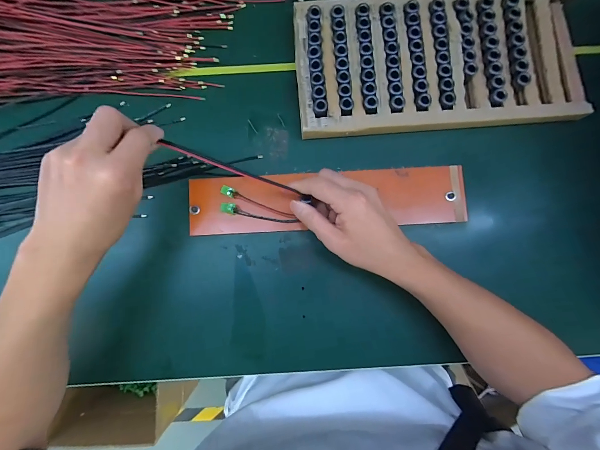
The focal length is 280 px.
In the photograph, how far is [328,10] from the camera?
359mm

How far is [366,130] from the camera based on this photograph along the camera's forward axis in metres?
0.359

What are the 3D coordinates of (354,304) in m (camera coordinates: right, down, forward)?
(0.067, 0.098, 0.356)

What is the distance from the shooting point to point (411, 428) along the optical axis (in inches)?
11.74

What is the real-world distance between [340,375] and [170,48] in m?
0.487

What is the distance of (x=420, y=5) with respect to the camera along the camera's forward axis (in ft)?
1.199

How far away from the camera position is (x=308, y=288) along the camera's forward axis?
0.362 m

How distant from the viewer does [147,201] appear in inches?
14.14

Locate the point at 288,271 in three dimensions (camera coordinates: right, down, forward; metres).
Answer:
(-0.015, 0.059, 0.362)

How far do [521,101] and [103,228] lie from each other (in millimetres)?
499

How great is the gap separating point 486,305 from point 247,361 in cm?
27.4

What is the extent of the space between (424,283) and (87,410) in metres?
1.061

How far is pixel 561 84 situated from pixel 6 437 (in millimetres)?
708

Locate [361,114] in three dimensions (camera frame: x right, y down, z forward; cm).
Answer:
(7.6, -13.8, 35.4)

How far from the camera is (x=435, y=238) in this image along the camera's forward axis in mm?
382

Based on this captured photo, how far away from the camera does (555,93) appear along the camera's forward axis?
0.371 metres

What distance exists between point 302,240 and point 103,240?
21.1cm

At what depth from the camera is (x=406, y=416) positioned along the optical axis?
0.316m
